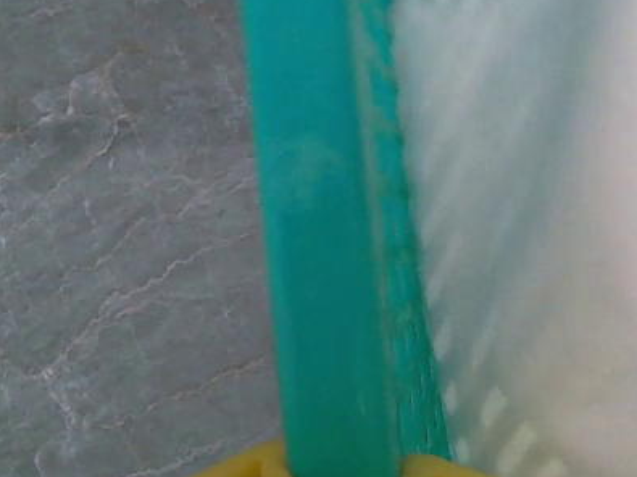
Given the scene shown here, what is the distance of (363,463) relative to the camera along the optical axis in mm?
76

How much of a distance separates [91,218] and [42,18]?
0.203 feet

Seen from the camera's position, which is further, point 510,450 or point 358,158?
point 510,450

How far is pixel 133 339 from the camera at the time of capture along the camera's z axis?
0.190 metres

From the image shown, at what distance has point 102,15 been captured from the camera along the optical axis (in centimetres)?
19.3

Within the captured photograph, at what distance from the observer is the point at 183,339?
0.189 m

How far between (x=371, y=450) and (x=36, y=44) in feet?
0.561

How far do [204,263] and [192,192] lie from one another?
0.021 metres

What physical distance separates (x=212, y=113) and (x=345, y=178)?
0.120 metres

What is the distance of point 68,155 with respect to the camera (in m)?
0.193

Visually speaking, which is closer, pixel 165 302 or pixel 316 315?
pixel 316 315

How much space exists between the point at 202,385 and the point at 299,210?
0.404 feet

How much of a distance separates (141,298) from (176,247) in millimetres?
19

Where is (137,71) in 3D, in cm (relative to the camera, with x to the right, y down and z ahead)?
(-5.3, -5.0, 19.2)

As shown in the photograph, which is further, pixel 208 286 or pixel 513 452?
pixel 208 286

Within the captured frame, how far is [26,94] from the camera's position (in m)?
0.194

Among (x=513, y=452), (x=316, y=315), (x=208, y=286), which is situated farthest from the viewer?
(x=208, y=286)

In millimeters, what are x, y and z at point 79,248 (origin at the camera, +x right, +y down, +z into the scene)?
(-71, 3, 192)

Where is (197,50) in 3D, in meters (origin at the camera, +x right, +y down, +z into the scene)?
(-0.036, -0.056, 0.190)

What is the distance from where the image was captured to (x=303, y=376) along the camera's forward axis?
0.078 metres

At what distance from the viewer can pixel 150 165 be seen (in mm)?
191

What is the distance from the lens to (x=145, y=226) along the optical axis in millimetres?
191

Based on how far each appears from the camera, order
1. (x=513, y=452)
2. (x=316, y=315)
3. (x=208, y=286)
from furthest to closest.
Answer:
(x=208, y=286) → (x=513, y=452) → (x=316, y=315)
